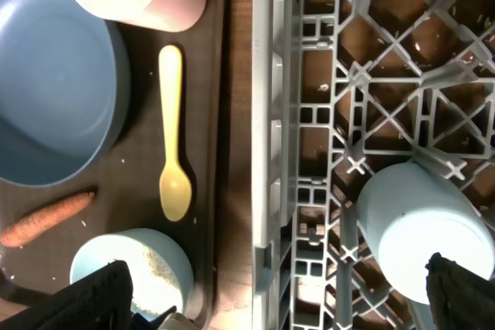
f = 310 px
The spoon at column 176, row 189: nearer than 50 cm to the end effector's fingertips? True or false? true
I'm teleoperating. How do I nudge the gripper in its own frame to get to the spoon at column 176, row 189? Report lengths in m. Using the gripper's own axes, the move from the fingertips to the spoon at column 176, row 189 is 0.093 m left, 0.067 m down and 0.191 m forward.
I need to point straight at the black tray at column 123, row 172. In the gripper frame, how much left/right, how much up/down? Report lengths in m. Move the gripper 0.152 m left and 0.060 m down.
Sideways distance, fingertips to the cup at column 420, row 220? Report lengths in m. Approximately 0.076 m right.
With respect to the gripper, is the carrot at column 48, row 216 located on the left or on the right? My answer: left.
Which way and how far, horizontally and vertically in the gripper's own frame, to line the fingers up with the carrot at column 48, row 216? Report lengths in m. To line the gripper up with the carrot at column 48, row 216 in its own frame, it should move 0.233 m left and 0.104 m down.
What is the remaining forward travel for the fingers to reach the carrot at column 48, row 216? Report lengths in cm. That'd be 19.8 cm.
